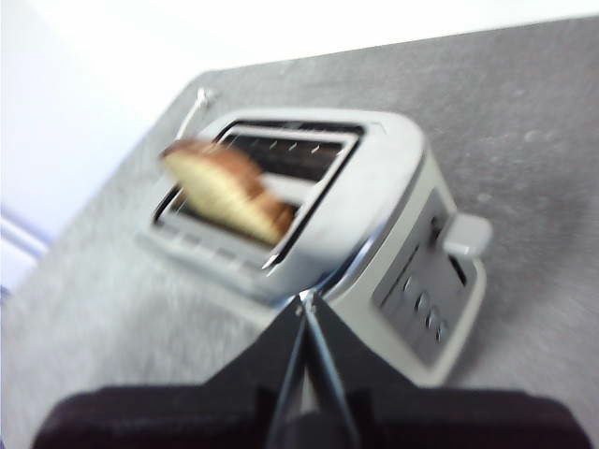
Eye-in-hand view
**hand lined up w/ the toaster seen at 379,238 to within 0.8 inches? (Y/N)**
N

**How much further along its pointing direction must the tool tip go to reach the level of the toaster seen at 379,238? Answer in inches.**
4.0

